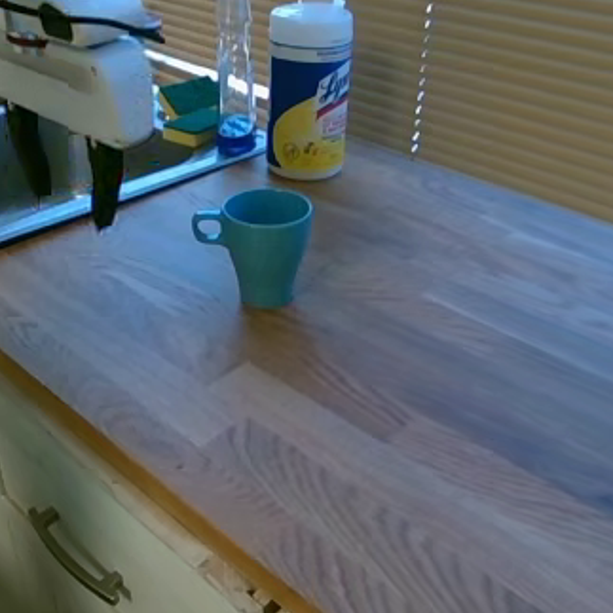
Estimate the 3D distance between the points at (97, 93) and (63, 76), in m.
0.041
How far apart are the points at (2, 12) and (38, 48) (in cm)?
3.5
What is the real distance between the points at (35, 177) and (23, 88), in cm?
9.5
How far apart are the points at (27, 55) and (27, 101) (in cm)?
4.0
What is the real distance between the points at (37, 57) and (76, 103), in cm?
5.2
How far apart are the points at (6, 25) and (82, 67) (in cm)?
6.1
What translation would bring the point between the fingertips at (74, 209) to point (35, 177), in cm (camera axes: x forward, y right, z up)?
0.1, -3.7, 3.0
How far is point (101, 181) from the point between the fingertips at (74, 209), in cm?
7.9
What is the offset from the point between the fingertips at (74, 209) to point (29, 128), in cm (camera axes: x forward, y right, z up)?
-2.5, -3.4, 6.9
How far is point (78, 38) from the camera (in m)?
0.514
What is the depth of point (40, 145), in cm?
67.2
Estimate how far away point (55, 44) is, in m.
0.540
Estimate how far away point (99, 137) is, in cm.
58.6
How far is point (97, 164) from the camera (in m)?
0.605
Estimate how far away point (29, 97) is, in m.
0.612
